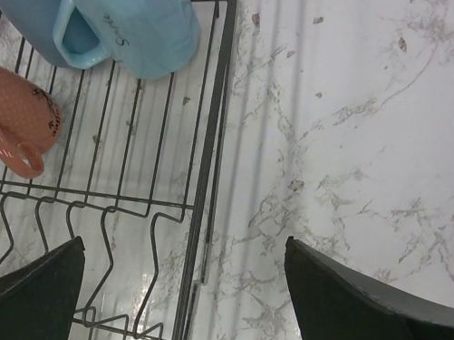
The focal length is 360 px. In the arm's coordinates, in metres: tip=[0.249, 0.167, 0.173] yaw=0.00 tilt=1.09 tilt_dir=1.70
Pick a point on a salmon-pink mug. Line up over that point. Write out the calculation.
Salmon-pink mug: at (1, 108)
Where the gripper would land: (229, 261)
Offset right in the image ≈ -0.155 m
Offset up in the image ≈ 0.111 m
Image right, in the arm's axes = (cos(yaw), sin(yaw)) = (cos(0.00), sin(0.00)) = (1.000, 0.000)
Image up, in the arm's axes = (-sin(yaw), cos(yaw)) = (0.000, 1.000)
Move = offset right * image right + offset up * image up = -0.155 * (1.000, 0.000) + 0.111 * (0.000, 1.000) = (-0.155, 0.111) m
Goal = tip + move = (0.249, 0.167) + (-0.155, 0.111) = (0.094, 0.278) m
Distance to move = sqrt((-0.155)^2 + 0.111^2) = 0.191 m
Already lined up (within 0.02 m)? 0.191 >= 0.02, so no
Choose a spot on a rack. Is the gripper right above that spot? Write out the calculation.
Rack: at (128, 184)
Where the gripper would land: (229, 261)
Offset right in the image ≈ -0.092 m
Offset up in the image ≈ 0.072 m
Image right, in the arm's axes = (cos(yaw), sin(yaw)) = (cos(0.00), sin(0.00)) = (1.000, 0.000)
Image up, in the arm's axes = (-sin(yaw), cos(yaw)) = (0.000, 1.000)
Move = offset right * image right + offset up * image up = -0.092 * (1.000, 0.000) + 0.072 * (0.000, 1.000) = (-0.092, 0.072) m
Goal = tip + move = (0.249, 0.167) + (-0.092, 0.072) = (0.157, 0.239) m
Distance to move = sqrt((-0.092)^2 + 0.072^2) = 0.117 m
Lined up (within 0.02 m)? 0.117 >= 0.02, so no
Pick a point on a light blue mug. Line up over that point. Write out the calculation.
Light blue mug: at (144, 21)
Where the gripper would land: (229, 261)
Offset right in the image ≈ -0.042 m
Offset up in the image ≈ 0.161 m
Image right, in the arm's axes = (cos(yaw), sin(yaw)) = (cos(0.00), sin(0.00)) = (1.000, 0.000)
Image up, in the arm's axes = (-sin(yaw), cos(yaw)) = (0.000, 1.000)
Move = offset right * image right + offset up * image up = -0.042 * (1.000, 0.000) + 0.161 * (0.000, 1.000) = (-0.042, 0.161) m
Goal = tip + move = (0.249, 0.167) + (-0.042, 0.161) = (0.207, 0.328) m
Distance to move = sqrt((-0.042)^2 + 0.161^2) = 0.166 m
Already lined up (within 0.02 m)? 0.166 >= 0.02, so no
